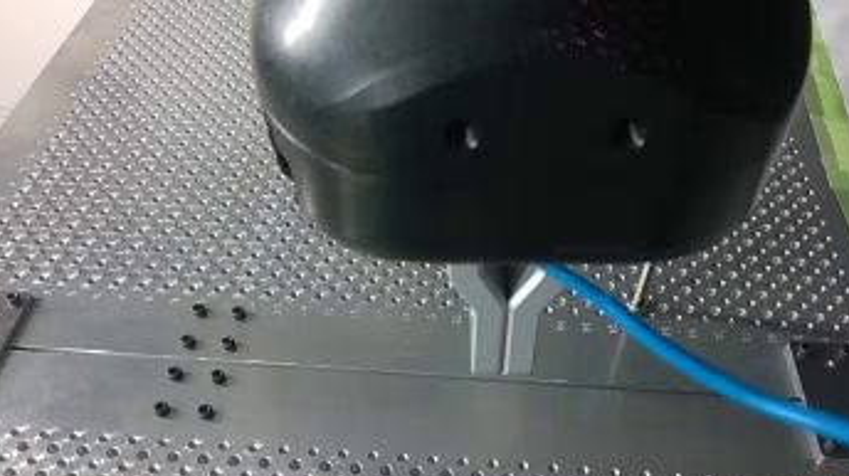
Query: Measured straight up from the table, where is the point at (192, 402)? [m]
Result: Its height is 0.000 m.
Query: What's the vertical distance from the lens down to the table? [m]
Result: The camera is at 0.439 m.
